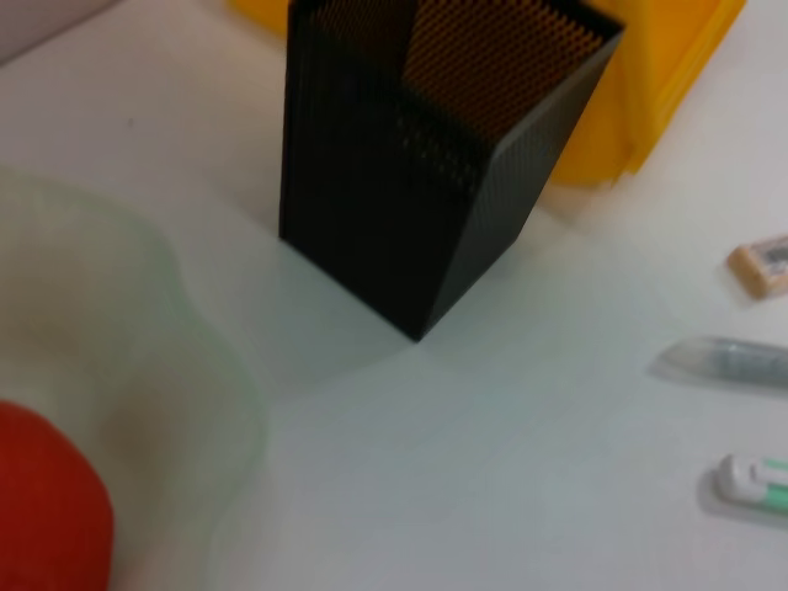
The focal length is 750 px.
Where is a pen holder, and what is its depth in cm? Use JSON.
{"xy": [419, 161], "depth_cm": 22.6}
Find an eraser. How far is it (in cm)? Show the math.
Pixel: (763, 261)
Edges: (755, 243), (768, 296)
Size in the image = sqrt((768 - 755)**2 + (296 - 243)**2) = 55 px
True size ~ 2.5 cm
Distance = focal length * true size / size in the image = 750 * 2.5 / 55 = 34.1 cm
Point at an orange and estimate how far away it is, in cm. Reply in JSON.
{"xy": [49, 510], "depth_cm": 18.6}
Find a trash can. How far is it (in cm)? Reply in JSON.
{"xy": [671, 74], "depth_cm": 31.9}
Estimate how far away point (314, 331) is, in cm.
29.2
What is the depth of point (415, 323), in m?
0.288
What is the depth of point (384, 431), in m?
0.274
